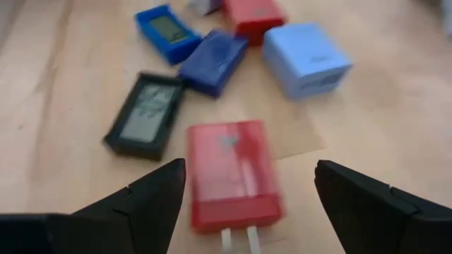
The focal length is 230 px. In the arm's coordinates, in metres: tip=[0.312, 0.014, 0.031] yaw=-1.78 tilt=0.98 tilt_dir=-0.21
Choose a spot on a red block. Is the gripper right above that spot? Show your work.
Red block: at (236, 202)
Spot straight below the gripper: (247, 178)
Error right in the image ≈ -0.006 m
Error up in the image ≈ -0.011 m
Image right, in the arm's axes = (cos(yaw), sin(yaw)) = (cos(-1.78), sin(-1.78)) = (-0.208, -0.978)
Image up, in the arm's axes = (-sin(yaw), cos(yaw)) = (0.978, -0.208)
Move = error right × image right + error up × image up = -0.006 × (-0.208, -0.978) + (-0.011) × (0.978, -0.208) = (-0.010, 0.008) m
Goal = tip + move = (0.312, 0.014) + (-0.010, 0.008) = (0.302, 0.022) m
Distance to move = √((-0.010)² + 0.008²) = 0.013 m
Lined up (within 0.02 m)? 0.013 < 0.02, so yes
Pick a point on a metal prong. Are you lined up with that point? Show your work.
Metal prong: at (251, 230)
Spot straight below the gripper: (247, 178)
Error right in the image ≈ 0.003 m
Error up in the image ≈ -0.020 m
Image right, in the arm's axes = (cos(yaw), sin(yaw)) = (cos(-1.78), sin(-1.78)) = (-0.208, -0.978)
Image up, in the arm's axes = (-sin(yaw), cos(yaw)) = (0.978, -0.208)
Move = error right × image right + error up × image up = 0.003 × (-0.208, -0.978) + (-0.020) × (0.978, -0.208) = (-0.020, 0.001) m
Goal = tip + move = (0.312, 0.014) + (-0.020, 0.001) = (0.292, 0.015) m
Distance to move = √((-0.020)² + 0.001²) = 0.02002 m
Lined up (within 0.02 m)? 0.02002 ≥ 0.02, so no
